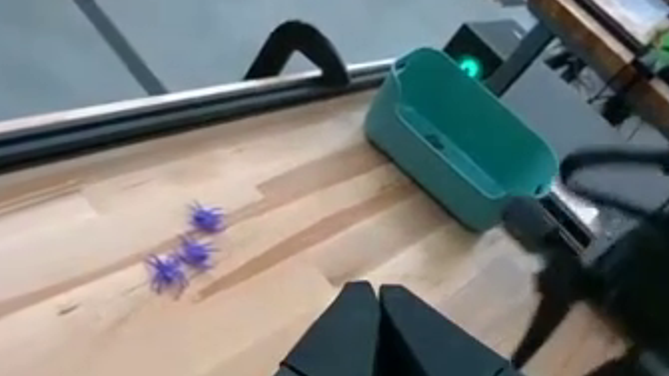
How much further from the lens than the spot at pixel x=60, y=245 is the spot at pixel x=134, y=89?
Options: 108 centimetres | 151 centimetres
151 centimetres

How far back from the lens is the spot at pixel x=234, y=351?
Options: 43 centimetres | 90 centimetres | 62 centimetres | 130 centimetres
43 centimetres

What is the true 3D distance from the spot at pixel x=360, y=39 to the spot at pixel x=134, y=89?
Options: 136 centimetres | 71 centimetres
136 centimetres

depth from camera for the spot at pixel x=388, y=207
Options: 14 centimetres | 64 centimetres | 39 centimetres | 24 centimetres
64 centimetres

